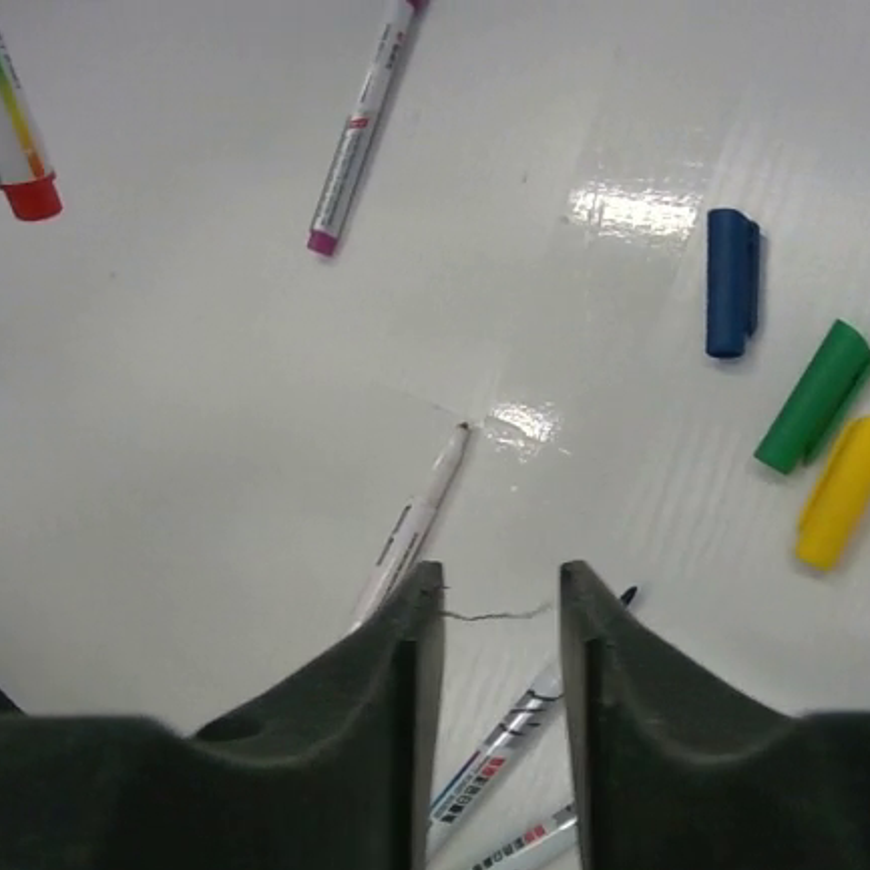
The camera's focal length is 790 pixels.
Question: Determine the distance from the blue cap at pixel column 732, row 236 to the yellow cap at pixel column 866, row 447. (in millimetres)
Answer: 70

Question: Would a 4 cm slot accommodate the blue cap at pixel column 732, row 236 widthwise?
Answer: Yes

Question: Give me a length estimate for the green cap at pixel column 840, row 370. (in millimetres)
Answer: 40

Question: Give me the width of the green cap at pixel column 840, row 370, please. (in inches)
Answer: 0.6

